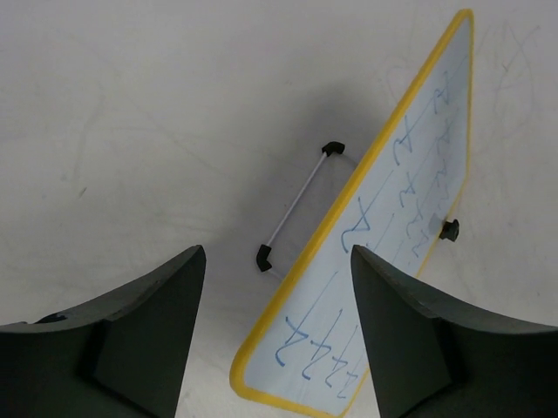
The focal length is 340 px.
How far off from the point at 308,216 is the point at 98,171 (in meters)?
0.20

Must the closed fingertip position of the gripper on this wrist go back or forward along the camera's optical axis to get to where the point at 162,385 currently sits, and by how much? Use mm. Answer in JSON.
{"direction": "back", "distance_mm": 52}

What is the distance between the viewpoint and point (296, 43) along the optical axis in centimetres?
36.9

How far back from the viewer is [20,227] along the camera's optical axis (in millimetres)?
271

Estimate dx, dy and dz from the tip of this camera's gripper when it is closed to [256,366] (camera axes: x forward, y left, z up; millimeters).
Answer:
(22, 11, -59)

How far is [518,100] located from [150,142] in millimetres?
478

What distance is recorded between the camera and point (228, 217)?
0.32 m

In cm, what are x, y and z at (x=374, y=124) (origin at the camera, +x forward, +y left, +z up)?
(38.7, -10.6, 10.2)

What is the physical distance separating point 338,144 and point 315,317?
0.703ft

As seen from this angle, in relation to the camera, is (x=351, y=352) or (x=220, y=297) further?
(x=220, y=297)

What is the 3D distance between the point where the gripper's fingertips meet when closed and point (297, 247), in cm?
19.4

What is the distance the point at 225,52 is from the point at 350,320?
0.28 metres

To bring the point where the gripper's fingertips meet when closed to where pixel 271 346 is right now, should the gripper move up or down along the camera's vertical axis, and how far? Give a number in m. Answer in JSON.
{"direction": "down", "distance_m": 0.051}

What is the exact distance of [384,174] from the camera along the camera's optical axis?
0.22 metres

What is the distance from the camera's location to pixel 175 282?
10.9 cm

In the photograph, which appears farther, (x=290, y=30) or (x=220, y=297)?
(x=290, y=30)

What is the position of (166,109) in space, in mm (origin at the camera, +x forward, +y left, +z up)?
(318, 107, 98)

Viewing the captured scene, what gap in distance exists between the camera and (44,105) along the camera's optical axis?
0.29 metres

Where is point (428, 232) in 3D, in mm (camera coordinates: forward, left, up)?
(338, -146, -18)

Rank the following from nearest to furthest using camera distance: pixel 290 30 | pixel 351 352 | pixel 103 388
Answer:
pixel 103 388
pixel 351 352
pixel 290 30

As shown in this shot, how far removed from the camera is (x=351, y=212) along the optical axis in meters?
0.20

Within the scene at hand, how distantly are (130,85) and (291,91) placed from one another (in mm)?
158

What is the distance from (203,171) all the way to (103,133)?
0.09 m

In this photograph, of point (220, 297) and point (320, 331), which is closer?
point (320, 331)

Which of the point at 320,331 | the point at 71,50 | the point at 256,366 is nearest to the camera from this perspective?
the point at 256,366

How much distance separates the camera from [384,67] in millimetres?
401

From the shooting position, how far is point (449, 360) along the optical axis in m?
0.06
